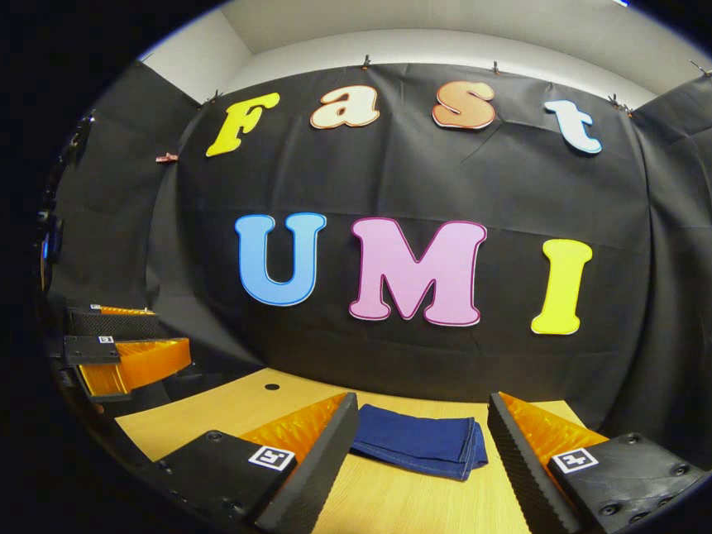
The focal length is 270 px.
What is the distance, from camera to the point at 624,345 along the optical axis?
48.4 cm

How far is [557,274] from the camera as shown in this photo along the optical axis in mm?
561

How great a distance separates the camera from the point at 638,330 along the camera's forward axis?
1.523 feet

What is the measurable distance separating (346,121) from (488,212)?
56.5 cm

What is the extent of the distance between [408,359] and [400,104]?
895mm

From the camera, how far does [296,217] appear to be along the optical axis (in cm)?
79.3

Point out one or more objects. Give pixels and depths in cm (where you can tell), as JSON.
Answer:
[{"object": "jeans", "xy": [420, 445], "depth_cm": 46.4}, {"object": "tabletop", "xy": [403, 519]}]

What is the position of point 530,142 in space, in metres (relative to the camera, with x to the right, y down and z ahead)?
(0.483, -0.436, 0.574)

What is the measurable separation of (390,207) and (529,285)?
0.450 m

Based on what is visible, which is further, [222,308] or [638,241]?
[222,308]

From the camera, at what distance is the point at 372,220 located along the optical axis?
71.0cm

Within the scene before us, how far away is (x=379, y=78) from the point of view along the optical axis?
72.0cm

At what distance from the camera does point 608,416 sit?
487 mm

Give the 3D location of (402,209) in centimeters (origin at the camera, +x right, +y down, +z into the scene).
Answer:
(11.9, -17.6, 68.6)

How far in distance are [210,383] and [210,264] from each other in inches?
20.09

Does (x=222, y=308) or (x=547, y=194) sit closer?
(x=547, y=194)

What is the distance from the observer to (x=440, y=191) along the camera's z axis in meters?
0.654
